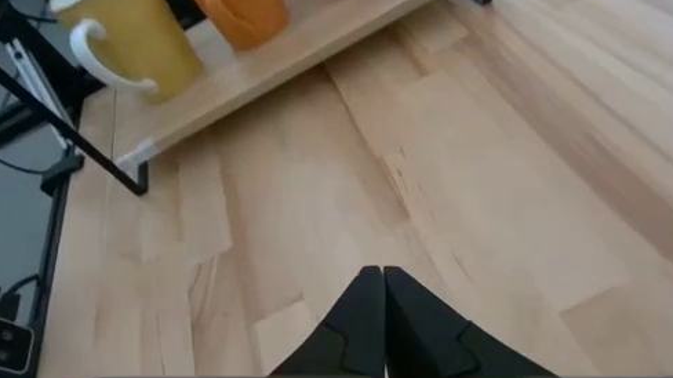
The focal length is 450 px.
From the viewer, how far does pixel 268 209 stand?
1.265 feet

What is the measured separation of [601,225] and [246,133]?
332 millimetres

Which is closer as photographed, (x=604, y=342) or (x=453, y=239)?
(x=604, y=342)

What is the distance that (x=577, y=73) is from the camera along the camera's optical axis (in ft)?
1.15

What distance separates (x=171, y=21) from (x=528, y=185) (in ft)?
1.21

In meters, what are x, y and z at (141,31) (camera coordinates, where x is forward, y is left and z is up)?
(0.423, 0.180, 0.145)

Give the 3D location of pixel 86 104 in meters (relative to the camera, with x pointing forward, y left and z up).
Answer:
(0.646, 0.355, 0.120)

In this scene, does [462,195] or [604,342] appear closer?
[604,342]

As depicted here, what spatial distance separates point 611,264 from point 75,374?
1.301 ft

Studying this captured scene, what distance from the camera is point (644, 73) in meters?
0.33

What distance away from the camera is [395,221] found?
12.92 inches

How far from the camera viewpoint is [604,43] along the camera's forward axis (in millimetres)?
359

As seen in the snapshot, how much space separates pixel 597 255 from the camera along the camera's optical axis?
0.26 metres

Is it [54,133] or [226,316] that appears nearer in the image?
[226,316]

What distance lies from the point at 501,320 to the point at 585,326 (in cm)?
4.4

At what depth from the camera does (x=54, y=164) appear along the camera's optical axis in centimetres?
56.7

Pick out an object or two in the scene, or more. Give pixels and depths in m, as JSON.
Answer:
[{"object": "yellow mug", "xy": [127, 18], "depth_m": 0.410}]

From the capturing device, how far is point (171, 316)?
1.159ft
